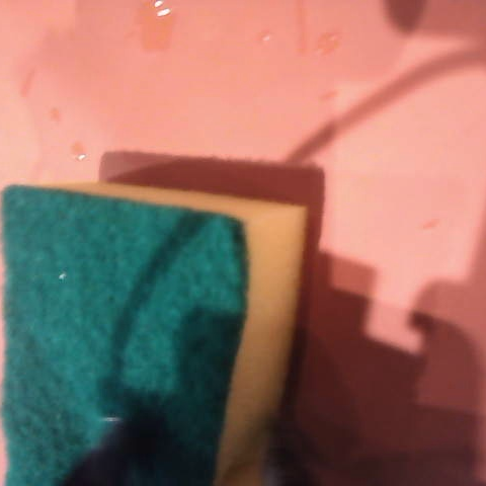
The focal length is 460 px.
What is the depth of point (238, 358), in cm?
8.5
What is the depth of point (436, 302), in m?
0.091
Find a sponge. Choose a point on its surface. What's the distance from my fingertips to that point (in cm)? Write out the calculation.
Where the fingertips would meet: pixel (199, 420), depth ≈ 9.6 cm
Sponge: pixel (134, 324), depth ≈ 9.4 cm
Forward = object depth - fingertip depth = 9.4 - 9.6 = -0.2 cm
Right of the fingertips ≈ -1.3 cm
Down from the fingertips ≈ -2.0 cm
Distance = √(forward² + right² + down²) = √((-0.2)² + (-1.3)² + (-2.0)²) = 2.4 cm
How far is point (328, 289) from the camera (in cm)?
10.3
